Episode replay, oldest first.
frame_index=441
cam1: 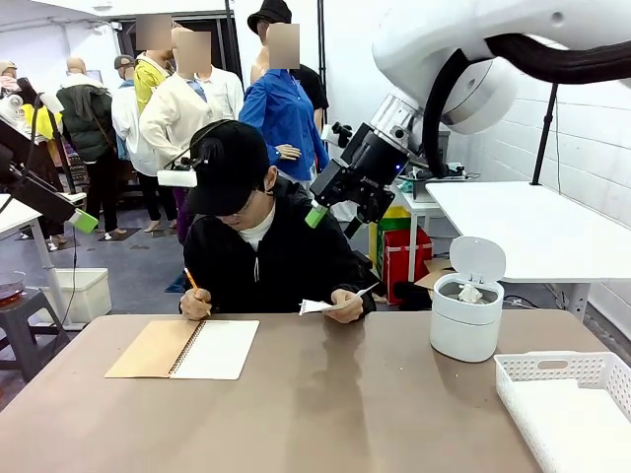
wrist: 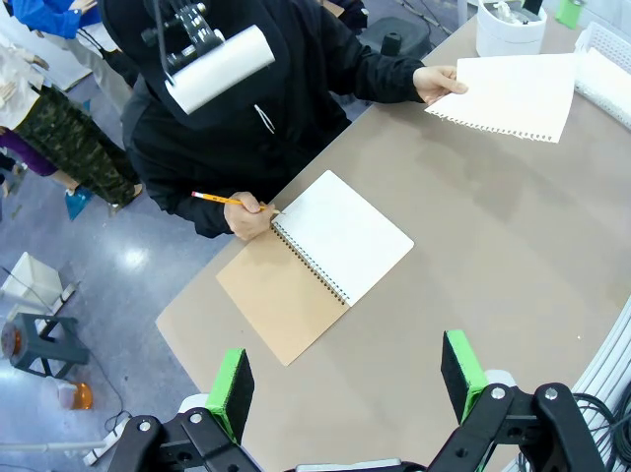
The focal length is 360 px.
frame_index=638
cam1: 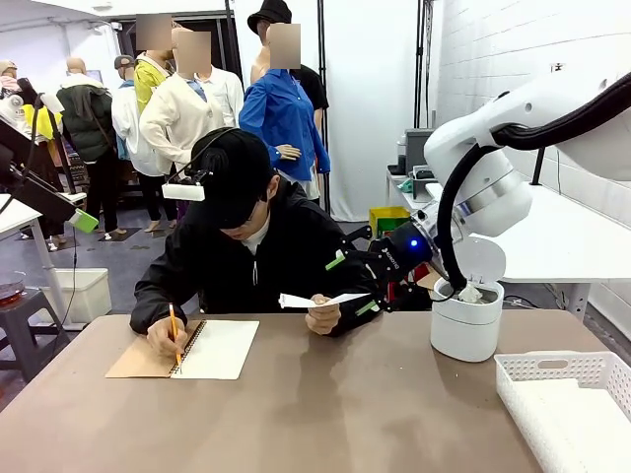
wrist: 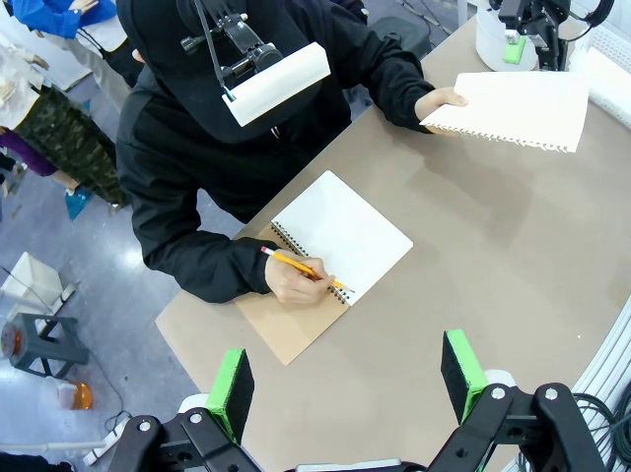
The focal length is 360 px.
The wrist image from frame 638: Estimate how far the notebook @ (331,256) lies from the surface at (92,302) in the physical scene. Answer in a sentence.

The distance of the surface at (92,302) from the notebook @ (331,256) is about 178.2 cm.

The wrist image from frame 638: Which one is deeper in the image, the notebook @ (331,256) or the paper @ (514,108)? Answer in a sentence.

Between the paper @ (514,108) and the notebook @ (331,256), the greater distance from the camera belongs to the notebook.

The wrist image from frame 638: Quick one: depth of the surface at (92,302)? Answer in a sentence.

From where the picture was taken, the surface at (92,302) is about 175.6 cm away.

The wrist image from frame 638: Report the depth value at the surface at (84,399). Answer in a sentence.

In camera coordinates, the surface at (84,399) has a depth of 150.5 cm.

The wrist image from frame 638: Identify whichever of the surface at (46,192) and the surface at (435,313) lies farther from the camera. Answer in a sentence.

Comparing the surface at (435,313) and the surface at (46,192), the more distant object is the surface at (46,192).

